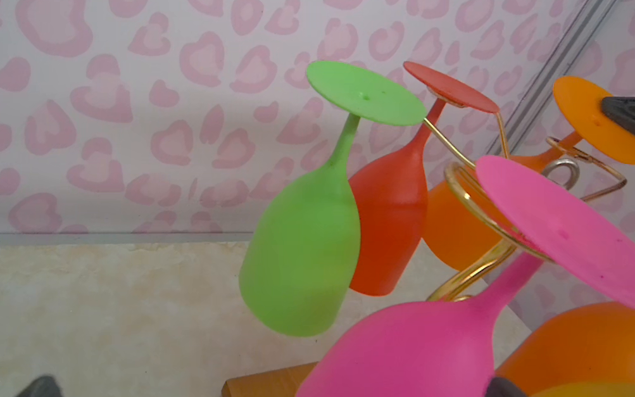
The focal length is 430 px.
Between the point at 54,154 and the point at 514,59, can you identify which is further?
the point at 514,59

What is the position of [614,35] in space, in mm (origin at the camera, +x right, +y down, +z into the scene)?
(492, -259, 760)

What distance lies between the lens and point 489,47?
719mm

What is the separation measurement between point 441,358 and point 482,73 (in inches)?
25.47

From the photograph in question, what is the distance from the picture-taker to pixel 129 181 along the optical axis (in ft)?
1.724

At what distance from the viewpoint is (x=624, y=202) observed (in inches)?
29.79

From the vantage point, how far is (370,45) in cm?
59.8

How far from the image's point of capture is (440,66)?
68.9 cm

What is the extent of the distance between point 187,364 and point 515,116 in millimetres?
726

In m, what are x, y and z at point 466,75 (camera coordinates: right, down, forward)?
(0.243, -0.194, 0.730)

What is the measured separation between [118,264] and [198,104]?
0.678 feet

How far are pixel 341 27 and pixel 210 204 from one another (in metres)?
0.297

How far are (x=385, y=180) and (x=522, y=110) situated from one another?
0.616 meters

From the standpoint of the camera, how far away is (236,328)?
1.677 ft

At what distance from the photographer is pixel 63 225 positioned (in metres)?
0.513

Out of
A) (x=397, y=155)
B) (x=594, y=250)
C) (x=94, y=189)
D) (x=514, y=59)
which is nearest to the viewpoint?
(x=594, y=250)

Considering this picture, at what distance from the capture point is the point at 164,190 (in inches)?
22.10

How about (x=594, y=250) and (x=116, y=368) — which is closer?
(x=594, y=250)

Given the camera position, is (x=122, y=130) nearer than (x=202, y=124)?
Yes

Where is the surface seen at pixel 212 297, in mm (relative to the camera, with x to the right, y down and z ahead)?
(-134, 114, 529)

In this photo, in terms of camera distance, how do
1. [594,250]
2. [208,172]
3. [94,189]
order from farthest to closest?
1. [208,172]
2. [94,189]
3. [594,250]

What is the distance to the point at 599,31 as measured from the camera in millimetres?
774

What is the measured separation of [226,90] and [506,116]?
0.575 metres
